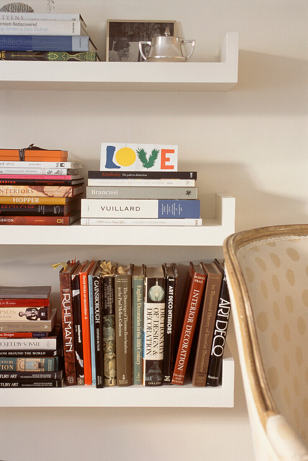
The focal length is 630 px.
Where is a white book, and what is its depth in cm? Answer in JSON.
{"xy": [139, 222], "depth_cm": 150.7}
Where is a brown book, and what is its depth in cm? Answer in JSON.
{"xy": [68, 322], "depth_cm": 152.9}
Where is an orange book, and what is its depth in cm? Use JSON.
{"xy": [85, 319], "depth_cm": 152.9}
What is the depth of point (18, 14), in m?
1.503
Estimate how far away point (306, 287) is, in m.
1.289
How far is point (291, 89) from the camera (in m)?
1.680
